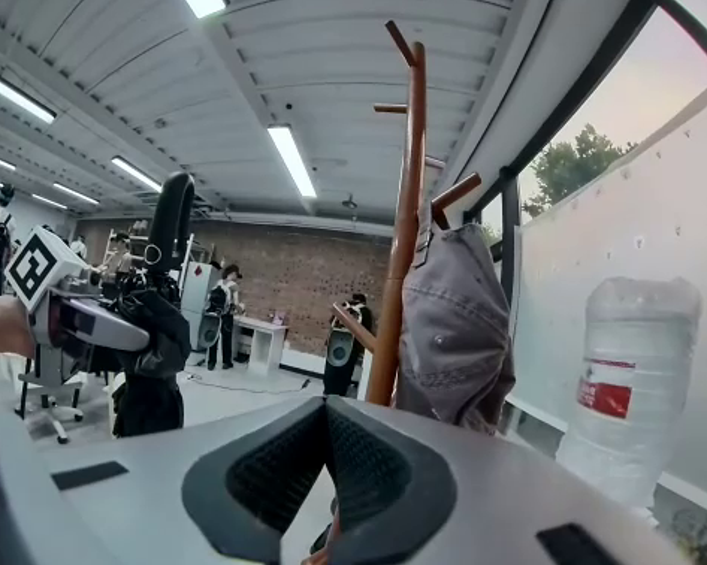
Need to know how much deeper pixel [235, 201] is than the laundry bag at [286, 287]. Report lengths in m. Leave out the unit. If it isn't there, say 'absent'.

absent

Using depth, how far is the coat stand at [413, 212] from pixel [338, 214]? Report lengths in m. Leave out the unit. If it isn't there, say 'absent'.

3.76

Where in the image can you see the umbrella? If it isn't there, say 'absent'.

absent

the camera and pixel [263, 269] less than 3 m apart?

nope

